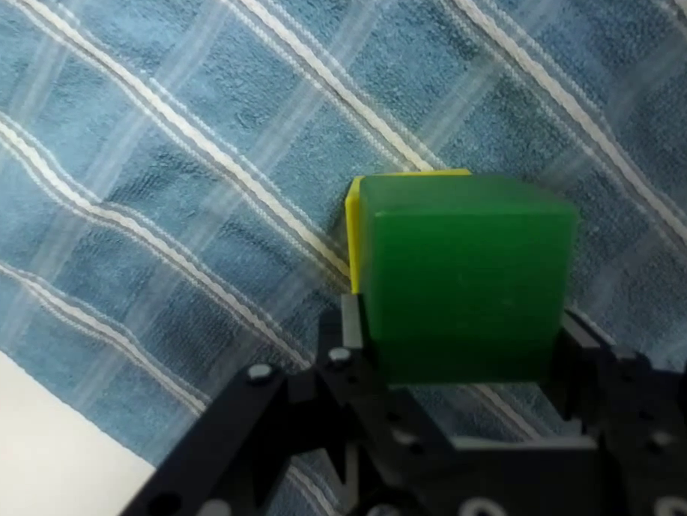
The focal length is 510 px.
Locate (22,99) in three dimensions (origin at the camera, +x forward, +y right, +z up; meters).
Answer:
(0.229, -0.144, 0.071)

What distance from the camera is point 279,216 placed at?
230mm

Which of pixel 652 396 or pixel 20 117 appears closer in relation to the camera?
pixel 652 396

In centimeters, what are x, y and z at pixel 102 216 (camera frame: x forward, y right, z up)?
(23.9, -11.2, 1.9)

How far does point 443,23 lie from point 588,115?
0.218 feet

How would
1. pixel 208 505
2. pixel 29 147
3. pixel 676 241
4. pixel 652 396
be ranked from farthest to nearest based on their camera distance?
pixel 29 147, pixel 676 241, pixel 652 396, pixel 208 505

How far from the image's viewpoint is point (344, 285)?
238 millimetres

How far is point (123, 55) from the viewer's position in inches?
8.56

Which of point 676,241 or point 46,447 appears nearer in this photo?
point 676,241

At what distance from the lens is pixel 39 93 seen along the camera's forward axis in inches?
8.95

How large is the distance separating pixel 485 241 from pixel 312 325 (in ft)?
0.445

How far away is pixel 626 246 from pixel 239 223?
16.6cm

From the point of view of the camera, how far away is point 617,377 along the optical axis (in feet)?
0.370

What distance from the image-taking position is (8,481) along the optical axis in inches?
12.21

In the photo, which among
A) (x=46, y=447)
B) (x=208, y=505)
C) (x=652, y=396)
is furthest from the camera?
(x=46, y=447)

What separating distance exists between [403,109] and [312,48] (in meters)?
0.044

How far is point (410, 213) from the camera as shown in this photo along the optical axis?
126 millimetres

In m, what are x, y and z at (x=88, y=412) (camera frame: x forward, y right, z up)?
(0.283, -0.142, -0.086)

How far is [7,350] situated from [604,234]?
30.2cm

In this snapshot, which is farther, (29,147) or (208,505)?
(29,147)

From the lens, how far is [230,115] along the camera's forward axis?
0.722 ft

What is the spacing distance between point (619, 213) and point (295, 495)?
215 millimetres

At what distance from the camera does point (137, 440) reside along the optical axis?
284 millimetres
